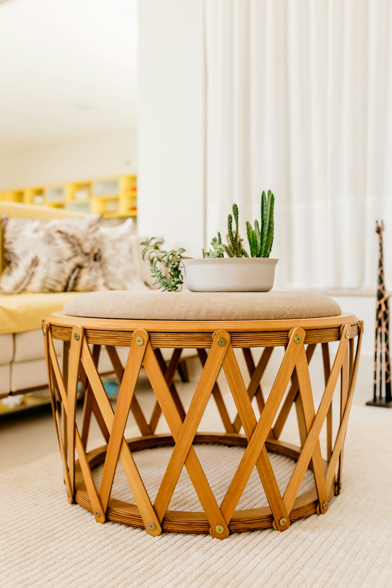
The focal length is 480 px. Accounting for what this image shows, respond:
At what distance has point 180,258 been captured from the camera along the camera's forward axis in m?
1.23

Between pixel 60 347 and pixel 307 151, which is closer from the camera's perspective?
pixel 60 347

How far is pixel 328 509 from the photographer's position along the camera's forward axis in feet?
3.38

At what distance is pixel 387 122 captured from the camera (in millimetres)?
2307

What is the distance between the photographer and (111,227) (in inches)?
103

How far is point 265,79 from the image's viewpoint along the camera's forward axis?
2.66m

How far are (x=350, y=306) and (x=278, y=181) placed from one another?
779mm

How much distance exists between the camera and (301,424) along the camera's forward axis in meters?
1.26

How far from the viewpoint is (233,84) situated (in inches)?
107

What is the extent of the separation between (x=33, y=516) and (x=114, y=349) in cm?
44

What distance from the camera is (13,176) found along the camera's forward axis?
25.9 feet

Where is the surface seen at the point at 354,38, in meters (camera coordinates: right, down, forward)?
(0.79, -1.27, 2.37)

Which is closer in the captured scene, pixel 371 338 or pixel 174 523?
pixel 174 523

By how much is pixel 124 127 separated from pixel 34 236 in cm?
497

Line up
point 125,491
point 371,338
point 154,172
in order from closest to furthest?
point 125,491 → point 371,338 → point 154,172

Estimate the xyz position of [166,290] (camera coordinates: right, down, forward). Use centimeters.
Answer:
(-8, -1, 125)

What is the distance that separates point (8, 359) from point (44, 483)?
60cm

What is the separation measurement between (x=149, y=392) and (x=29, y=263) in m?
0.83

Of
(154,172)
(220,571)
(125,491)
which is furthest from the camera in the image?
(154,172)

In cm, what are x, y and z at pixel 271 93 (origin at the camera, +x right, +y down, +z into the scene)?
(41, -109, 261)

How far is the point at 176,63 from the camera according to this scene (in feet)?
9.80

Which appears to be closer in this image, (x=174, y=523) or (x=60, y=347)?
(x=174, y=523)

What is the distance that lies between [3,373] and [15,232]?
2.89ft
